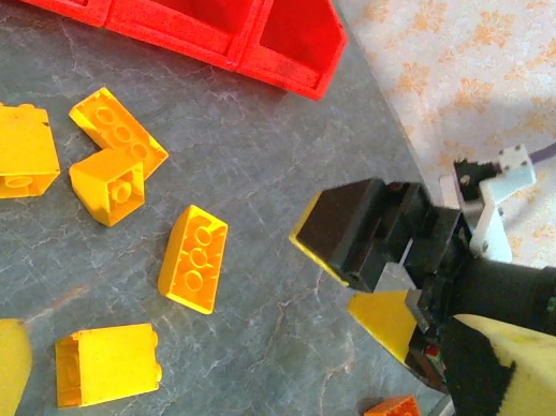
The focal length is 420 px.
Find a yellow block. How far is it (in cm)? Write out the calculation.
Pixel: (191, 268)
Edge pixels: (166, 251), (222, 265)
Size in the image = √((222 - 166)² + (265 - 251)²) = 58 px
Real size ≈ 3.6 cm
Depth = focal length · real size / size in the image = 420 · 3.6 / 58 = 26.1 cm
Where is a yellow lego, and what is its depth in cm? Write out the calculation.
Pixel: (105, 365)
Edge pixels: (57, 371), (156, 359)
Size in the image = √((156 - 57)² + (371 - 359)²) = 100 px
Real size ≈ 4.8 cm
Depth = focal length · real size / size in the image = 420 · 4.8 / 100 = 20.2 cm
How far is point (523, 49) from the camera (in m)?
0.563
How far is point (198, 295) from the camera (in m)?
0.256
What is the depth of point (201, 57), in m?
0.342
